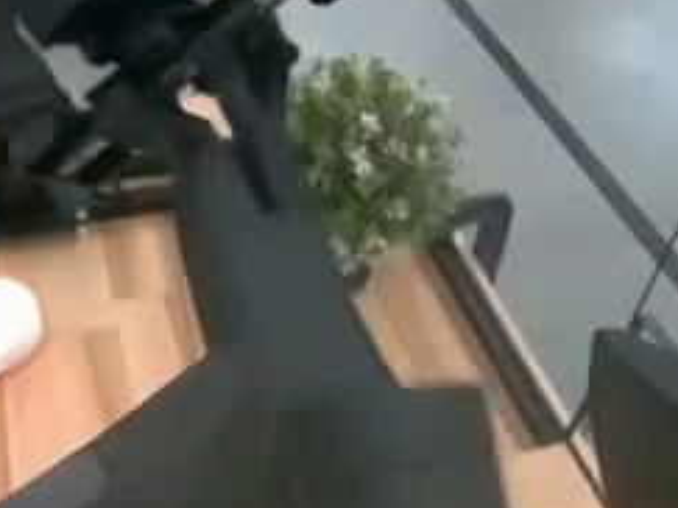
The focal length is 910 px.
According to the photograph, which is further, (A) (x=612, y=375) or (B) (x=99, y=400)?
(B) (x=99, y=400)

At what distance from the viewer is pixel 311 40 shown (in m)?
2.756

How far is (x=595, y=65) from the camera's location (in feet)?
9.263

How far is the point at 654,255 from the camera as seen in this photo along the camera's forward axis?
7.199 ft

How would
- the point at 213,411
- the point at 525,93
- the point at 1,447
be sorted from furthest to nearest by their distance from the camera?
the point at 525,93 → the point at 1,447 → the point at 213,411

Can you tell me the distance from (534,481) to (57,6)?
46.1cm

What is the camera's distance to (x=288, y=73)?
1.333 feet

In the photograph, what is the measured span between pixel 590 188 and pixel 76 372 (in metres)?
1.873

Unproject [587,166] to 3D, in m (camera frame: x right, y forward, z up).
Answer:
(0.678, 2.438, 0.241)

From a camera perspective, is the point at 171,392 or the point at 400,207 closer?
the point at 171,392

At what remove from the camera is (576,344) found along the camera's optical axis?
6.425ft

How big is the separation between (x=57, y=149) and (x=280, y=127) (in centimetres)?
10.9

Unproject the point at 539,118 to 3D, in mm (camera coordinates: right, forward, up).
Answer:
(581, 2582, 393)

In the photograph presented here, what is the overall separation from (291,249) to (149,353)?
43.4cm

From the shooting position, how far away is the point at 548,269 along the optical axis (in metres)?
2.125

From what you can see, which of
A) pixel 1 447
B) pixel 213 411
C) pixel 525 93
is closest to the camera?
pixel 213 411

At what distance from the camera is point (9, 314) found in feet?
2.369

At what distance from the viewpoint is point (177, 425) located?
7.9 centimetres

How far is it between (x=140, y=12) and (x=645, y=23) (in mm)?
2999

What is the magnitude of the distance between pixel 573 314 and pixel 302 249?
5.801 ft

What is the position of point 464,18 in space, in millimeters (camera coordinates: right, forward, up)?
(419, 2963, 787)

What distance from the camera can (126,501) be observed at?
0.214 ft

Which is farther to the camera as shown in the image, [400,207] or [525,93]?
[525,93]
